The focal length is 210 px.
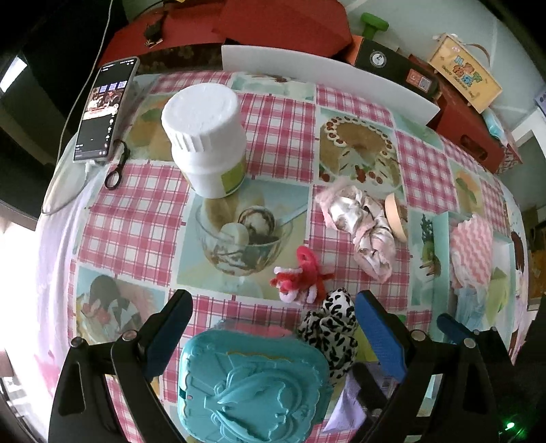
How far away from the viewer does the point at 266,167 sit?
210mm

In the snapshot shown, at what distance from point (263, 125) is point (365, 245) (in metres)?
0.172

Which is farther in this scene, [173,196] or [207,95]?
[173,196]

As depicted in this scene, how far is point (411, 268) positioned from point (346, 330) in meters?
0.125

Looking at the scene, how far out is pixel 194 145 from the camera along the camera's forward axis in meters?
0.108

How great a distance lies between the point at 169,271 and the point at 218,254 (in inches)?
1.97

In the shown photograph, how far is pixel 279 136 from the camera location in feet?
0.721

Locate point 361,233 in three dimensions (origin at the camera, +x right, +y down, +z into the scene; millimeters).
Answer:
(81, -1, 177)

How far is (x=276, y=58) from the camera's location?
24.3 centimetres

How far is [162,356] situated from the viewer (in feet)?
0.229

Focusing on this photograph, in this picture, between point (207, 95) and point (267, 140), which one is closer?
point (207, 95)

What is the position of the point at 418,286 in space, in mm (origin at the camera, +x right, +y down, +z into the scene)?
(167, 60, 192)

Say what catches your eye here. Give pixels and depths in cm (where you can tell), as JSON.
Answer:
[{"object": "white bottle", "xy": [205, 136], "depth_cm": 10.4}, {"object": "checked tablecloth", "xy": [137, 218], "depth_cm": 18.1}, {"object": "phone", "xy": [104, 109]}]

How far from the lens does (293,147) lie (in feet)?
0.716

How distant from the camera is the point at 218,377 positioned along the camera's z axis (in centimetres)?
8.4

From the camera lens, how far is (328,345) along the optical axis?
129 millimetres

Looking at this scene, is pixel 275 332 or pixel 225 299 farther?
pixel 225 299

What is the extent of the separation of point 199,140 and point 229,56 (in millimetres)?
277
